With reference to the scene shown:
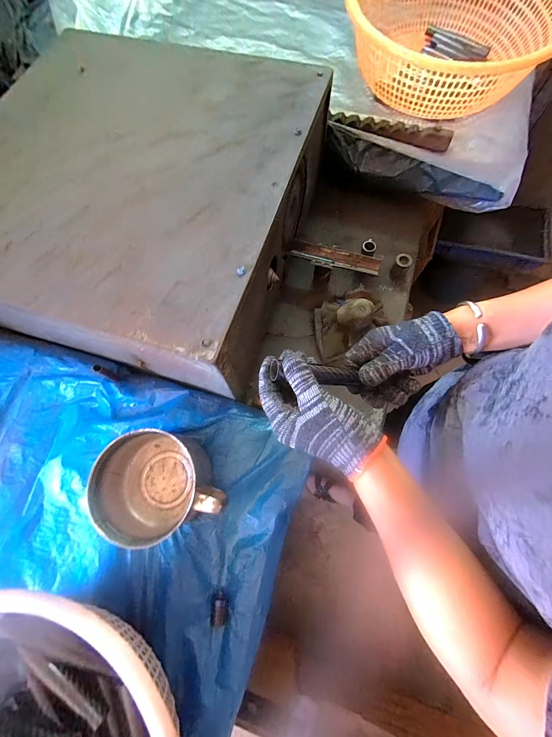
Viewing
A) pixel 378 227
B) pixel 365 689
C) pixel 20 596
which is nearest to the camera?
pixel 20 596

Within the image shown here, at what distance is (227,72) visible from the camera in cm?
49.8

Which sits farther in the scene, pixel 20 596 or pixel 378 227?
pixel 378 227

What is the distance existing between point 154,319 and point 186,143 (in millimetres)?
293

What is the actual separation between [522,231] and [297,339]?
4.097 feet

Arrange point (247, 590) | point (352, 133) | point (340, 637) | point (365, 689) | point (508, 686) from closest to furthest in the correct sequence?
1. point (508, 686)
2. point (247, 590)
3. point (352, 133)
4. point (365, 689)
5. point (340, 637)

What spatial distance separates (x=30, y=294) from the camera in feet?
1.24

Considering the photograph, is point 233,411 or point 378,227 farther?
point 378,227

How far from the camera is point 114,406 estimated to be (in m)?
0.48

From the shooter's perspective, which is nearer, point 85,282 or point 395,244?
point 85,282

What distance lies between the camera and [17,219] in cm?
41.5

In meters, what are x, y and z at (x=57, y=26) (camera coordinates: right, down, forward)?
(-0.500, -0.782, 0.665)

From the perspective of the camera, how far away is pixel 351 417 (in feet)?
0.88

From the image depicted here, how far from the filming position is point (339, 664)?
963mm

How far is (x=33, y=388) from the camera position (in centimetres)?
49.1

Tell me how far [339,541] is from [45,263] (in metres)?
1.24

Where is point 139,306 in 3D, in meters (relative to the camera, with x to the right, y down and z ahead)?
(-0.170, -0.077, 0.362)

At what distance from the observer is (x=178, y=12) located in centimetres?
69.6

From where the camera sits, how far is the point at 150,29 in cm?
68.8

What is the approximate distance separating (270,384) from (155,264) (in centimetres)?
22.1

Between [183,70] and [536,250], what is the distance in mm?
1464

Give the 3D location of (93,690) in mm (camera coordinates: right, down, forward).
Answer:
(-189, 334, 302)

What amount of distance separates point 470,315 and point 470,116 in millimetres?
545
